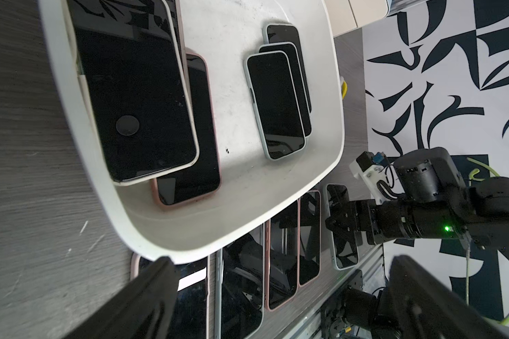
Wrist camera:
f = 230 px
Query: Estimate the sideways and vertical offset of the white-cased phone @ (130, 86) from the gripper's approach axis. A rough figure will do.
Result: left 12 centimetres, up 4 centimetres
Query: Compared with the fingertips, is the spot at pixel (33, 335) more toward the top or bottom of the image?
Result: bottom
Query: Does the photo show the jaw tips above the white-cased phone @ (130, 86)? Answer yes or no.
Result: no
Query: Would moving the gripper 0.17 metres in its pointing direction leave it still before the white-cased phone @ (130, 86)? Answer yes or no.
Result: no
